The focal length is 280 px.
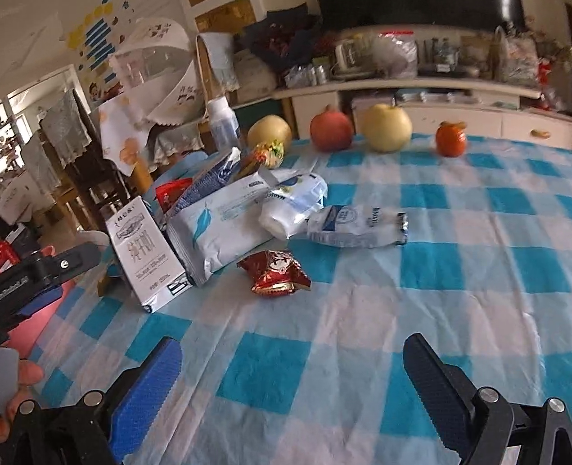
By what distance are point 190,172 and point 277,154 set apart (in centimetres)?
23.7

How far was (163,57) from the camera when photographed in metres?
1.146

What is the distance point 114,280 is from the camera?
1.006 ft

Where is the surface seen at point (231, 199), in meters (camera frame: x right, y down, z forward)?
(-0.061, -0.037, 0.303)

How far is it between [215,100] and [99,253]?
1.251ft

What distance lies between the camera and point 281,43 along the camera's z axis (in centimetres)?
120.9

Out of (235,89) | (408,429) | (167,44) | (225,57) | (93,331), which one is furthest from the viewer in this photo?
(235,89)

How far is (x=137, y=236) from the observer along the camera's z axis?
0.859 ft

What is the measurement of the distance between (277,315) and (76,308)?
0.292 meters

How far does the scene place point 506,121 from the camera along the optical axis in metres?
0.997

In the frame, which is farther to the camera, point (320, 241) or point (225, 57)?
point (225, 57)

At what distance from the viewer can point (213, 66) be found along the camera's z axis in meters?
1.236

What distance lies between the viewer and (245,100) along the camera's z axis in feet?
5.078

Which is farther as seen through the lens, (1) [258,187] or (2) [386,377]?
(1) [258,187]

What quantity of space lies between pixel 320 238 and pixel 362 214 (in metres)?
0.047

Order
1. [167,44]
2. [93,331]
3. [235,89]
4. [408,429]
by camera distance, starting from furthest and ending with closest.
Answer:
1. [235,89]
2. [167,44]
3. [93,331]
4. [408,429]

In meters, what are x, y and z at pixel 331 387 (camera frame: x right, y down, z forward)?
(0.028, 0.095, 0.151)

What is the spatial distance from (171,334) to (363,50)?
150.2cm

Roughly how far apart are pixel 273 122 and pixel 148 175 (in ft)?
4.002

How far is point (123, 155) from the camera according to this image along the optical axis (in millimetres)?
1251

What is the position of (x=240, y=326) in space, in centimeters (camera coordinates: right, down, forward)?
(-3.7, 7.4, 20.8)

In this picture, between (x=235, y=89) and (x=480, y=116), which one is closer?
(x=480, y=116)

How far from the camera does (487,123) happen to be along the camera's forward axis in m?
1.054
